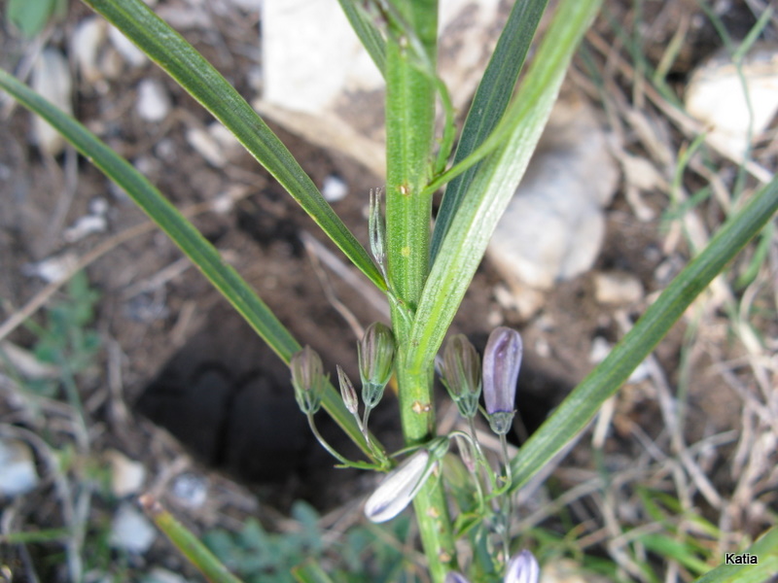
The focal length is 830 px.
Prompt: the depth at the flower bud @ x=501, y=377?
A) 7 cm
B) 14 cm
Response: B

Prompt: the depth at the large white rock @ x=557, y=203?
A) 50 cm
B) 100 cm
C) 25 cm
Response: C

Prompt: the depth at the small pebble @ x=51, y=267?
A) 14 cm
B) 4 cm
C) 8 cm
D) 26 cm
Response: D

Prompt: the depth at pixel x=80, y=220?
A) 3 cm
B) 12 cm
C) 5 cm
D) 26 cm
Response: D

